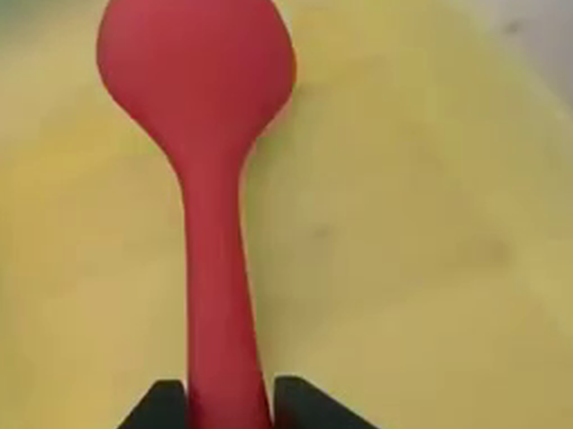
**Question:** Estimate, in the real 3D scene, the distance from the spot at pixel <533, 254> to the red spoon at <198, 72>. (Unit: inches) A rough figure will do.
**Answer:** About 5 inches, straight-line.

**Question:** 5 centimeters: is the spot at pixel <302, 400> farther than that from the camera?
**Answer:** Yes.

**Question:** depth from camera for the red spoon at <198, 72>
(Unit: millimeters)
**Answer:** I'd say 142 millimeters.

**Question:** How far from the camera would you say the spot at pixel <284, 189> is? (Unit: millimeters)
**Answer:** It's 248 millimeters away.

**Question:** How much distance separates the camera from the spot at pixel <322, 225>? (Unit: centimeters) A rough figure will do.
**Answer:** 24 centimeters or so.

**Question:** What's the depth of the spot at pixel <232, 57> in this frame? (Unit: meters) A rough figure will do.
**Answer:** 0.15 meters.

